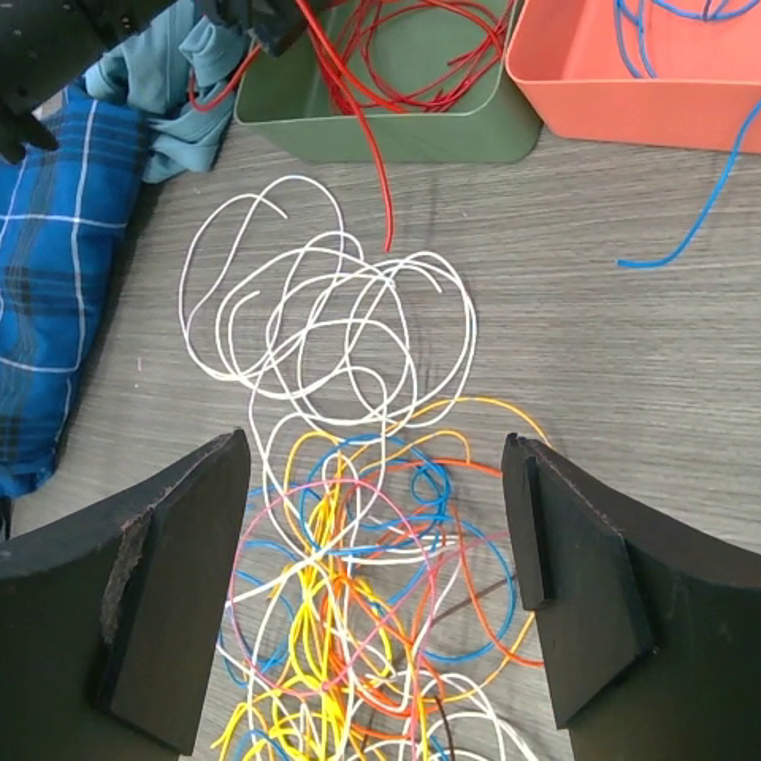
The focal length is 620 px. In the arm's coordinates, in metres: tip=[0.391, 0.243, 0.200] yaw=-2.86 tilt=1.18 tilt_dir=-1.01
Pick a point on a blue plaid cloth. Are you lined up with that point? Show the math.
Blue plaid cloth: at (34, 244)
Spot straight below the gripper: (589, 489)
Gap right in the image ≈ -0.393 m
Gap up in the image ≈ 0.193 m
Image right, in the arm's axes = (cos(yaw), sin(yaw)) = (cos(-2.86), sin(-2.86)) = (-0.961, -0.278)
Image up, in the arm's axes = (-sin(yaw), cos(yaw)) = (0.278, -0.961)
Move = gap right * image right + gap up * image up = -0.393 * (-0.961, -0.278) + 0.193 * (0.278, -0.961) = (0.431, -0.076) m
Goal = tip + move = (0.391, 0.243) + (0.431, -0.076) = (0.822, 0.167) m
Distance to move = sqrt(0.431^2 + (-0.076)^2) = 0.438 m
Lined up (within 0.02 m)? 0.438 >= 0.02, so no
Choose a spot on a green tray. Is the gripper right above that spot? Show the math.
Green tray: at (492, 127)
Spot straight below the gripper: (589, 489)
Gap right in the image ≈ -0.022 m
Gap up in the image ≈ 0.175 m
Image right, in the arm's axes = (cos(yaw), sin(yaw)) = (cos(-2.86), sin(-2.86)) = (-0.961, -0.278)
Image up, in the arm's axes = (-sin(yaw), cos(yaw)) = (0.278, -0.961)
Move = gap right * image right + gap up * image up = -0.022 * (-0.961, -0.278) + 0.175 * (0.278, -0.961) = (0.070, -0.162) m
Goal = tip + move = (0.391, 0.243) + (0.070, -0.162) = (0.461, 0.081) m
Distance to move = sqrt(0.070^2 + (-0.162)^2) = 0.176 m
Lined up (within 0.02 m)? 0.176 >= 0.02, so no
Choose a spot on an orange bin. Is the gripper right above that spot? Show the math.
Orange bin: at (687, 99)
Spot straight below the gripper: (589, 489)
Gap right in the image ≈ 0.066 m
Gap up in the image ≈ 0.152 m
Image right, in the arm's axes = (cos(yaw), sin(yaw)) = (cos(-2.86), sin(-2.86)) = (-0.961, -0.278)
Image up, in the arm's axes = (-sin(yaw), cos(yaw)) = (0.278, -0.961)
Move = gap right * image right + gap up * image up = 0.066 * (-0.961, -0.278) + 0.152 * (0.278, -0.961) = (-0.021, -0.164) m
Goal = tip + move = (0.391, 0.243) + (-0.021, -0.164) = (0.370, 0.079) m
Distance to move = sqrt((-0.021)^2 + (-0.164)^2) = 0.165 m
Lined up (within 0.02 m)? 0.165 >= 0.02, so no
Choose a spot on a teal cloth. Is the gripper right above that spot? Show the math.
Teal cloth: at (143, 75)
Spot straight below the gripper: (589, 489)
Gap right in the image ≈ -0.286 m
Gap up in the image ≈ 0.304 m
Image right, in the arm's axes = (cos(yaw), sin(yaw)) = (cos(-2.86), sin(-2.86)) = (-0.961, -0.278)
Image up, in the arm's axes = (-sin(yaw), cos(yaw)) = (0.278, -0.961)
Move = gap right * image right + gap up * image up = -0.286 * (-0.961, -0.278) + 0.304 * (0.278, -0.961) = (0.359, -0.213) m
Goal = tip + move = (0.391, 0.243) + (0.359, -0.213) = (0.750, 0.030) m
Distance to move = sqrt(0.359^2 + (-0.213)^2) = 0.417 m
Lined up (within 0.02 m)? 0.417 >= 0.02, so no
